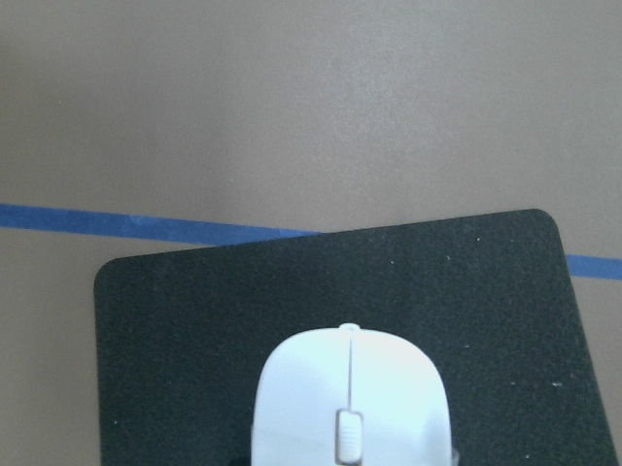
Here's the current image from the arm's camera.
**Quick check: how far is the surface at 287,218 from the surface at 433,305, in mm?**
75 millimeters.

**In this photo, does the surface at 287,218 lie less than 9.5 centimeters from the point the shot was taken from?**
Nope.

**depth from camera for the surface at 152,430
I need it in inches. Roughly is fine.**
7 inches.

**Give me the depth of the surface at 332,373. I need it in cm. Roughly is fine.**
14 centimeters.

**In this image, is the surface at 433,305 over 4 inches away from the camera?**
Yep.

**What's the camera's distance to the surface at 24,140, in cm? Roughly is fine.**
20 centimeters.

